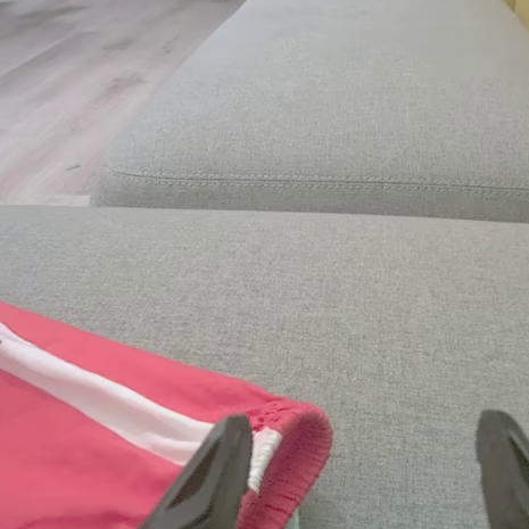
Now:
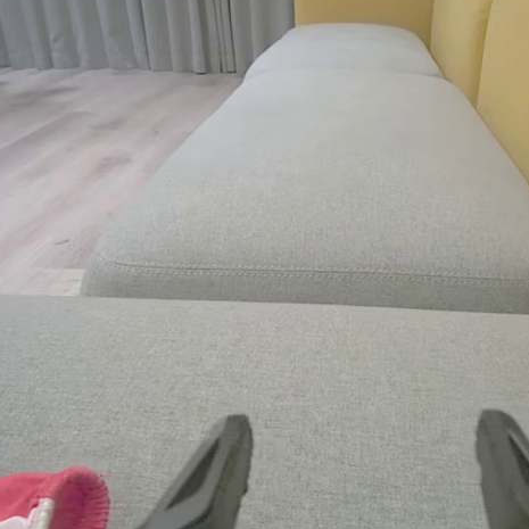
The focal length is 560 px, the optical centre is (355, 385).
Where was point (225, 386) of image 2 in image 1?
[245, 295]
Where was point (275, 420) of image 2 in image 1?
[303, 332]
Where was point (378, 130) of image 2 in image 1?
[409, 31]
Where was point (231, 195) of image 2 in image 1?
[249, 99]
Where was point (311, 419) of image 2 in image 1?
[344, 331]
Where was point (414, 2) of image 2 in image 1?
out of view
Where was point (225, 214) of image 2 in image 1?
[243, 119]
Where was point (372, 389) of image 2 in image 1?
[413, 300]
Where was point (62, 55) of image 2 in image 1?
out of view
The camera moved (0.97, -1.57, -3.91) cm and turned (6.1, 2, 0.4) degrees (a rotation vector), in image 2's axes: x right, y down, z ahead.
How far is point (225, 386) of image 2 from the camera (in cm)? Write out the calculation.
Match in image 1: (245, 295)
Lens distortion: small
With the camera's turn undone = (245, 295) rotated by (-6.1, -2, -0.4) degrees = (225, 356)
Shift in y = 356 - 386 = -30 px
Pixels from centre = 356 - 385 = -29 px
Depth = (focal length · move down - pixels from centre · move ahead) / shift = (560 · (-1.57) - (-29) · (-3.91)) / (-30) = (-879.2 - 113.39) / (-30) = -992.59 / (-30) = 33.1 cm
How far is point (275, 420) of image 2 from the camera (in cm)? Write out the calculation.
Match in image 1: (303, 332)
Lens distortion: small
With the camera's turn undone = (303, 332) rotated by (-6.1, -2, -0.4) degrees = (283, 392)
Shift in y = 392 - 420 = -28 px
Pixels from centre = 392 - 385 = 7 px
Depth = (focal length · move down - pixels from centre · move ahead) / shift = (560 · (-1.57) - 7 · (-3.91)) / (-28) = (-879.2 - (-27.37)) / (-28) = -851.83 / (-28) = 30.4 cm
